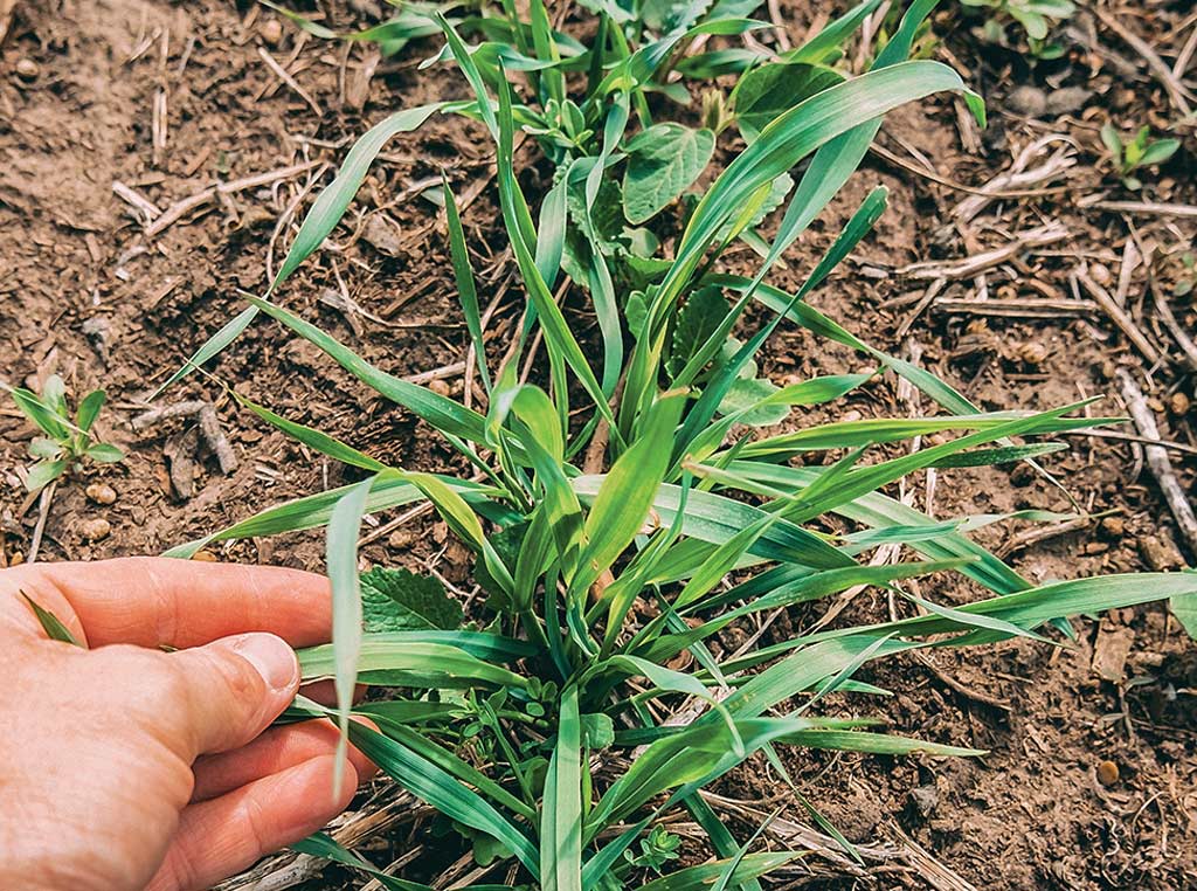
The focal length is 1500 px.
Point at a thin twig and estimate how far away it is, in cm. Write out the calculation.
Position in the image: (215, 192)
Opposite edges: (146, 228), (316, 160)
Apparent size = √((316 − 146)² + (228 − 160)²) = 183 px
Real size ≈ 5.9 cm
Distance from the camera = focal length × real size ÷ apparent size = 1500 × 5.9 ÷ 183 = 48.4 cm
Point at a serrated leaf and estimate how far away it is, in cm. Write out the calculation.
Position in the image: (777, 92)
Opposite edges: (737, 112), (834, 68)
Apparent size = √((834 − 737)² + (112 − 68)²) = 107 px
Real size ≈ 3.2 cm
Distance from the camera = focal length × real size ÷ apparent size = 1500 × 3.2 ÷ 107 = 44.9 cm
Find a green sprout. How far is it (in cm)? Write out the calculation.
Position in the image: (61, 433)
Opposite edges: (46, 379), (75, 471)
Apparent size = √((75 − 46)² + (471 − 379)²) = 96 px
Real size ≈ 2.9 cm
Distance from the camera = focal length × real size ÷ apparent size = 1500 × 2.9 ÷ 96 = 45.3 cm
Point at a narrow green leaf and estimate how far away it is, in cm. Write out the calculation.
Position in the image: (345, 606)
Opposite edges: (336, 795), (350, 489)
Apparent size = √((350 − 336)² + (795 − 489)²) = 306 px
Real size ≈ 6.1 cm
Distance from the camera = focal length × real size ÷ apparent size = 1500 × 6.1 ÷ 306 = 29.9 cm
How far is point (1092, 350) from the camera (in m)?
0.490
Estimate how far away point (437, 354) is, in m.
0.471
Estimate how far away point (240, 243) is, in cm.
48.1
